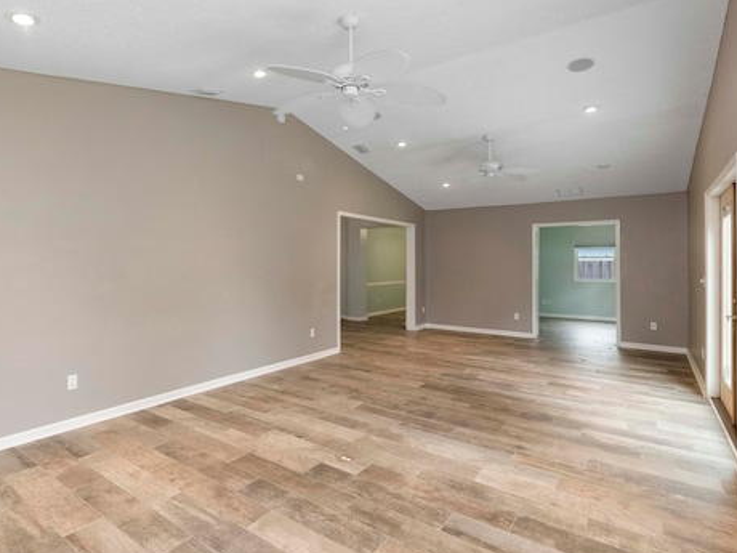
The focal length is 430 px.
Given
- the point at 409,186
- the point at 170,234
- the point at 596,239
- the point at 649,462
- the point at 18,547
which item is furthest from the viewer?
the point at 596,239

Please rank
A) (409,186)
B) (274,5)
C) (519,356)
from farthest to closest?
(409,186)
(519,356)
(274,5)

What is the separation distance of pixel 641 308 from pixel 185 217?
7065 mm

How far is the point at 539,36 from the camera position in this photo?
3659 millimetres

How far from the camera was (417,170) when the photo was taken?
7.12 meters

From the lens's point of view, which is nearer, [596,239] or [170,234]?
[170,234]

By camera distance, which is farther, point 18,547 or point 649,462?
point 649,462

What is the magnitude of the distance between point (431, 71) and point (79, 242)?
356 centimetres

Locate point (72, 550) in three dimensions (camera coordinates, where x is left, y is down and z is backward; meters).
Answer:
(1.44, 1.33, -1.96)

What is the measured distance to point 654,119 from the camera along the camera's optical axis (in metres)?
5.14

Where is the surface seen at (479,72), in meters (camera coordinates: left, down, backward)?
(-1.03, -1.95, -4.29)

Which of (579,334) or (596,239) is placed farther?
(596,239)

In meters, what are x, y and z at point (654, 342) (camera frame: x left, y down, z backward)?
(-4.43, 1.03, -7.39)

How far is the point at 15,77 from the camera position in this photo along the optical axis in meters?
3.03

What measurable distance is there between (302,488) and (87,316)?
7.84 feet

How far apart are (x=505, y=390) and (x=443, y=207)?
16.0 ft

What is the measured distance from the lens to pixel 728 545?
2.30 meters

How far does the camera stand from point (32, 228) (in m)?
3.14

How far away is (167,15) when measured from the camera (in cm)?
260

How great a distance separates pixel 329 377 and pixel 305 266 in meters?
1.53

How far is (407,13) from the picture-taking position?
300 centimetres

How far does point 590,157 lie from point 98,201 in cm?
603

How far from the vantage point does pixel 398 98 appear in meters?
3.08
